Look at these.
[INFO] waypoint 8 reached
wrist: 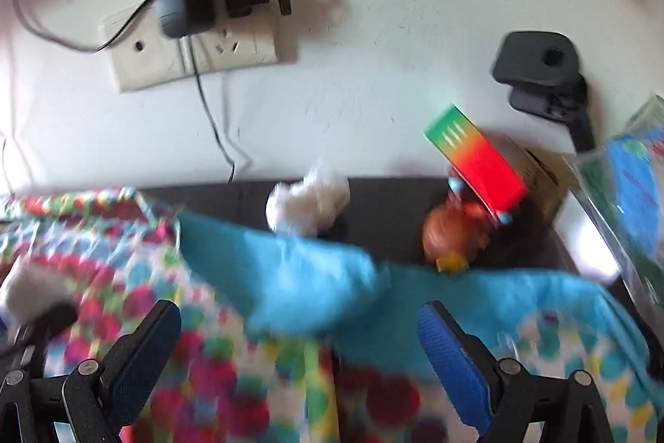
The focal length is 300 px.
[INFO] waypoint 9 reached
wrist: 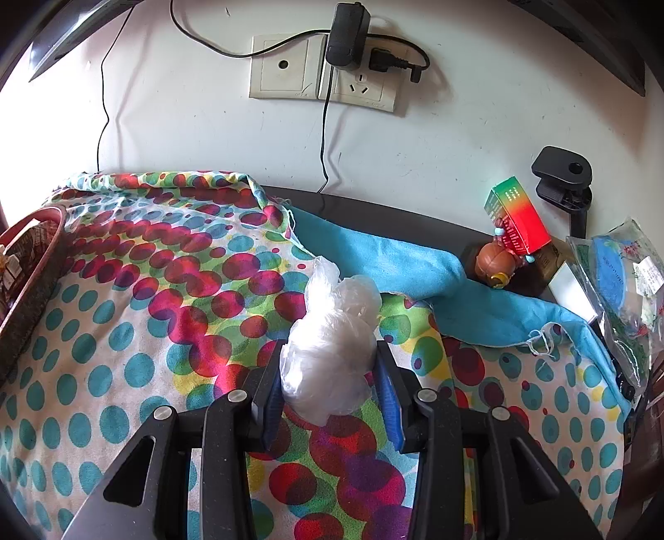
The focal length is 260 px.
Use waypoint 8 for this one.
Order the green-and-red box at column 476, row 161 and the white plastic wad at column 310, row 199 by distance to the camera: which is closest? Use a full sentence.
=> Looking at the green-and-red box at column 476, row 161 and the white plastic wad at column 310, row 199, the camera sits closer to the green-and-red box.
